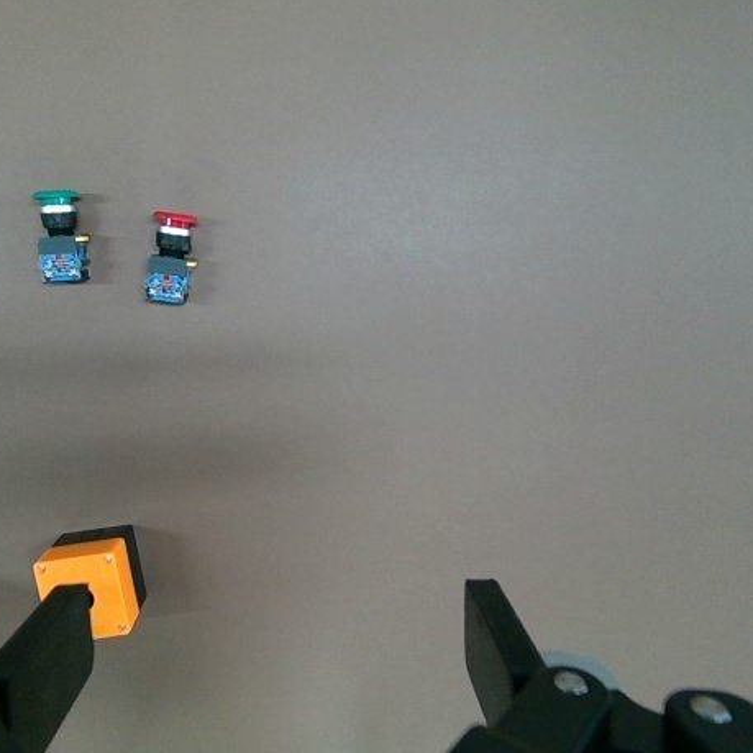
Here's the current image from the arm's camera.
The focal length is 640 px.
1. How far are you from the red button at column 169, row 255? Measure from the fingertips. I need it in centimeters.
43.6 cm
